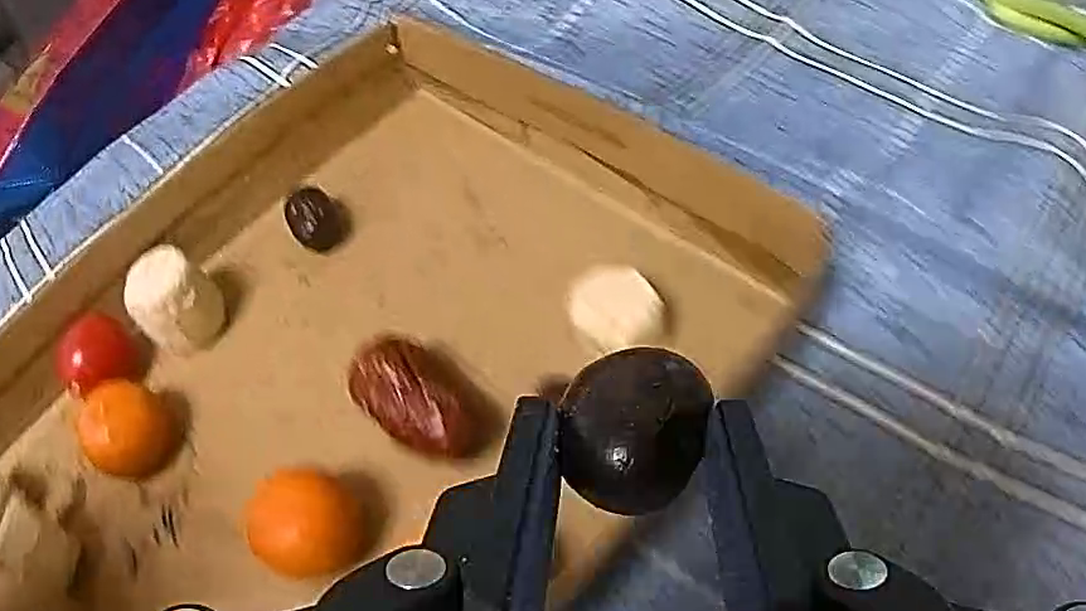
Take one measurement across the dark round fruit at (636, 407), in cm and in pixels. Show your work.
Real size ~ 2.8 cm
Endpoints: (636, 348), (636, 517)
Size in the image = 517 - 348 = 169 px
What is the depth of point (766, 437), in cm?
21.5
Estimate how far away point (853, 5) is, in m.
0.347
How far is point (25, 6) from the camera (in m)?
0.783
